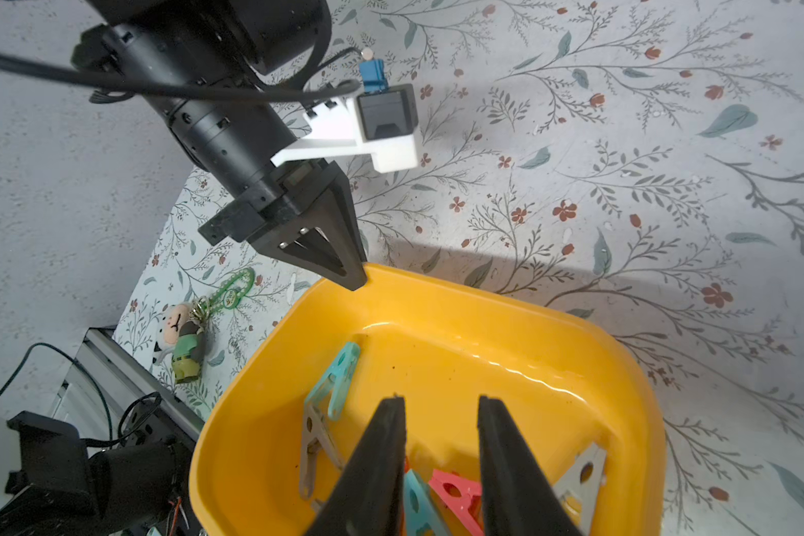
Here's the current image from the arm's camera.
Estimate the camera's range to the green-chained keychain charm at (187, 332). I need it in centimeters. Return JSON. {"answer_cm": 38.8}
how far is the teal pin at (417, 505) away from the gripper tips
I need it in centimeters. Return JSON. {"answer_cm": 18.2}
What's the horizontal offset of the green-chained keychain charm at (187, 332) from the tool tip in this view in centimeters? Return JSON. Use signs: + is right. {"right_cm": -28.8}
